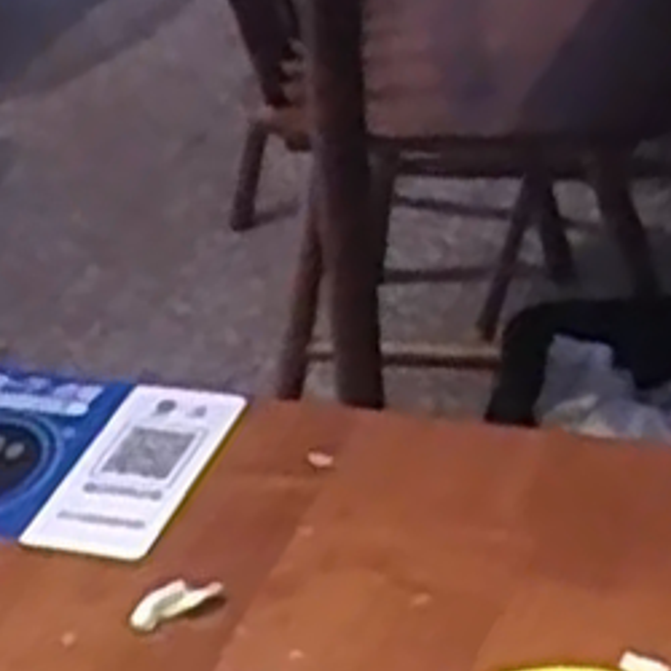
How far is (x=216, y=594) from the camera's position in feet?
1.78

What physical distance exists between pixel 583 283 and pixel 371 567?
1.84m

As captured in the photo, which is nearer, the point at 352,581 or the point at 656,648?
the point at 656,648

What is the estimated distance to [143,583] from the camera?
0.56 metres

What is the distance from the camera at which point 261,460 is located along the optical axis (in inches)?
23.75

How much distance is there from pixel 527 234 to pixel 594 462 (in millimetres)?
1739

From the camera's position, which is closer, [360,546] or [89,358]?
[360,546]

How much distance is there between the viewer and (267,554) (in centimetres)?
56.1

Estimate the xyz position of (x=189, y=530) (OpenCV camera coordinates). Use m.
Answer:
(-0.049, 0.065, 0.576)

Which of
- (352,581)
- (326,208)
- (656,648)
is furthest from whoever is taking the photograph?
(326,208)

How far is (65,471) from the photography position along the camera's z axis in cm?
62.2

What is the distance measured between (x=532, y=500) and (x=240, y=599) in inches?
3.92

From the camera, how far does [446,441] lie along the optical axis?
0.60 m

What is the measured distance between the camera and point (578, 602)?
1.698ft

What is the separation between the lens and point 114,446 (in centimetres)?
61.7

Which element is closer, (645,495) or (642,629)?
(642,629)

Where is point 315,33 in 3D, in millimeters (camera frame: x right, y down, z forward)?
(-16, -244, 1372)

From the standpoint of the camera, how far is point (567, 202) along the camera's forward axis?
2245 millimetres

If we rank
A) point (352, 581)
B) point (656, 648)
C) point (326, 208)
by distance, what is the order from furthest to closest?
point (326, 208) → point (352, 581) → point (656, 648)

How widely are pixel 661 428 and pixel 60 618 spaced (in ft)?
3.34

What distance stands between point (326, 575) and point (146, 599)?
0.06 meters

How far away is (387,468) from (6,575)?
133 millimetres

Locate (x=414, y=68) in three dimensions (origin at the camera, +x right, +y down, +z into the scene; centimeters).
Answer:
(7.9, -26.8, 170.2)
